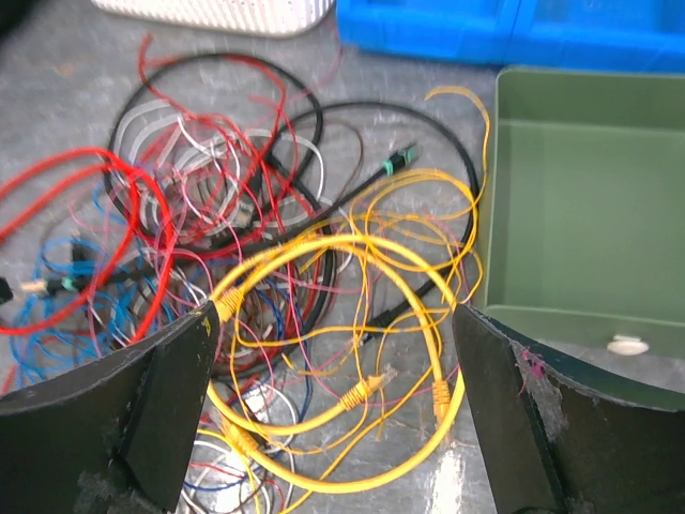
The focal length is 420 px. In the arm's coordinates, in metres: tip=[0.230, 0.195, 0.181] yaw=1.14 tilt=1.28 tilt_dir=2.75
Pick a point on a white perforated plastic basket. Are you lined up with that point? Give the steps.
White perforated plastic basket: pixel (276, 18)
Going straight down, the gripper lands at: (366, 376)
Gap right in the image ≈ -0.078 m
Gap up in the image ≈ 0.344 m
Image right, in the arm's axes = (cos(yaw), sin(yaw)) = (cos(1.14), sin(1.14)) = (0.418, 0.909)
Image up, in the arm's axes = (-sin(yaw), cos(yaw)) = (-0.909, 0.418)
Move = gap right * image right + gap up * image up = -0.078 * (0.418, 0.909) + 0.344 * (-0.909, 0.418) = (-0.345, 0.073) m
Target = tip + move = (0.230, 0.195) + (-0.345, 0.073) = (-0.115, 0.268) m
Distance to move = sqrt((-0.345)^2 + 0.073^2) = 0.353 m
Lined up (within 0.02 m)? 0.353 >= 0.02, so no
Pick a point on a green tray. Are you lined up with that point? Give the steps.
Green tray: pixel (581, 241)
Going straight down, the gripper lands at: (366, 376)
Gap right in the image ≈ 0.170 m
Gap up in the image ≈ 0.100 m
Image right, in the arm's axes = (cos(yaw), sin(yaw)) = (cos(1.14), sin(1.14)) = (0.418, 0.909)
Image up, in the arm's axes = (-sin(yaw), cos(yaw)) = (-0.909, 0.418)
Move = gap right * image right + gap up * image up = 0.170 * (0.418, 0.909) + 0.100 * (-0.909, 0.418) = (-0.020, 0.196) m
Target = tip + move = (0.230, 0.195) + (-0.020, 0.196) = (0.210, 0.391) m
Distance to move = sqrt((-0.020)^2 + 0.196^2) = 0.197 m
Lined up (within 0.02 m)? 0.197 >= 0.02, so no
